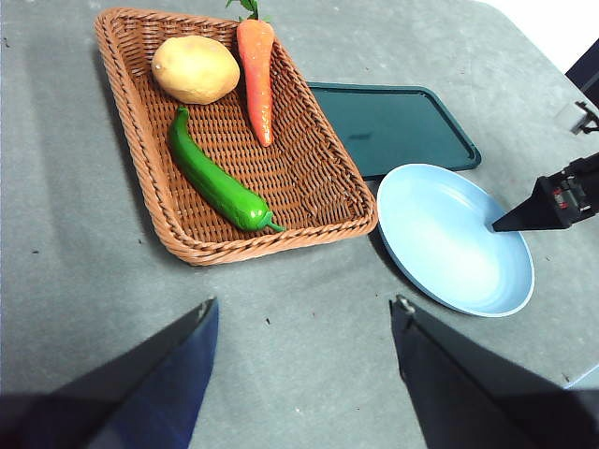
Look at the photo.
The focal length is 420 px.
the tan potato left or right of hand ... left
the tan potato depth along approach from the fingertips (mm) ... 321
nearer jaws the glossy dark-green pepper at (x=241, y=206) vs the woven wicker basket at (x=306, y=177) ... glossy dark-green pepper
